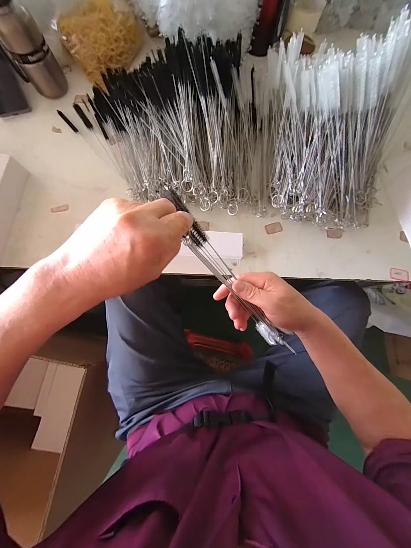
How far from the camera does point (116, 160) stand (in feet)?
1.51

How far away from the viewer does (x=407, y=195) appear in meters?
0.44

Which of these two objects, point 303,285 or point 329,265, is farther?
point 303,285

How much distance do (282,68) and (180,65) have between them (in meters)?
0.21

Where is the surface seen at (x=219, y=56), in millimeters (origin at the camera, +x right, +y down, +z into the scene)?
(26, -419, 395)

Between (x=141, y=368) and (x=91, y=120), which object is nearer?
(x=141, y=368)

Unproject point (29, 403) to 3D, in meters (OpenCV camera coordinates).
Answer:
(-0.679, 0.501, 0.790)

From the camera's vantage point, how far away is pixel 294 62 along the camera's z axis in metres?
0.41

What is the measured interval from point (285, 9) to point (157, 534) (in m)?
0.88

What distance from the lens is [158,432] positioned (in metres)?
0.35

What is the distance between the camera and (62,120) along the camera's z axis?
1.571ft

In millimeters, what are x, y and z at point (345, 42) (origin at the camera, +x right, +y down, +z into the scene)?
(352, -583, 514)

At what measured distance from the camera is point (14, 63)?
0.43 meters

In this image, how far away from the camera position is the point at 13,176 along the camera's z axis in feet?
1.36

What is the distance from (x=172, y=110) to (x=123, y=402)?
0.60m

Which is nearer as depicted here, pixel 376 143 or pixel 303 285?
pixel 376 143

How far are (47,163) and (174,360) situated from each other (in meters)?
0.52

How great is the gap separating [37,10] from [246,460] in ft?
2.96

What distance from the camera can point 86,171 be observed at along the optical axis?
1.543 feet

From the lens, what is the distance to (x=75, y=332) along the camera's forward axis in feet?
2.29

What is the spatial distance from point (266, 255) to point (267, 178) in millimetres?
168
